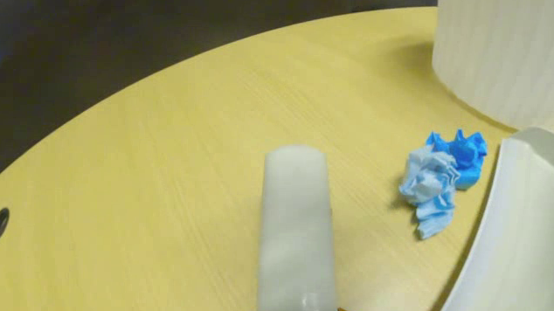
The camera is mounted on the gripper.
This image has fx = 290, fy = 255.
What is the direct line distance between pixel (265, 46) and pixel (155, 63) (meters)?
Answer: ~0.185 m
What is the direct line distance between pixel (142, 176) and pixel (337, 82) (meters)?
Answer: ~0.256 m
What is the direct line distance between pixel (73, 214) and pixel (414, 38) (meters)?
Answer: ~0.600 m
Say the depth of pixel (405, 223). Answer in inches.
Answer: ~7.5 in
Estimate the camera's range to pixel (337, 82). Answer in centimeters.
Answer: ~33.2 cm
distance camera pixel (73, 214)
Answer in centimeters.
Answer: ~23.5 cm
